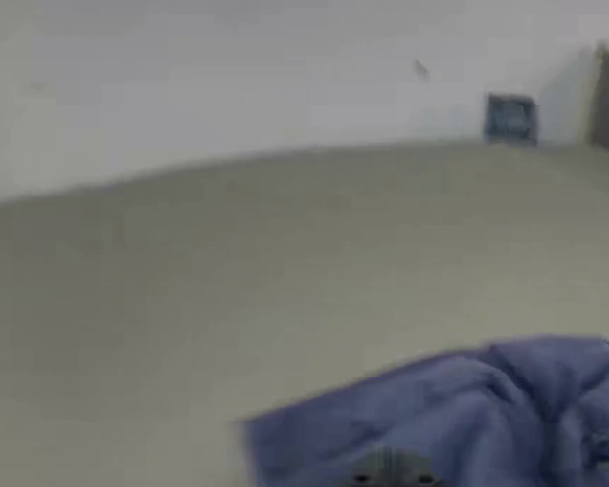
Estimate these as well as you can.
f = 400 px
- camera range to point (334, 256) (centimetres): 54.6
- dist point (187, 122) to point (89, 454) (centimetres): 81.0
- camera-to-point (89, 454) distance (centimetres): 30.0
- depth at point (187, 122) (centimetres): 95.1
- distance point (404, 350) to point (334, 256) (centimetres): 19.8
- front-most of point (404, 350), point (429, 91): point (404, 350)
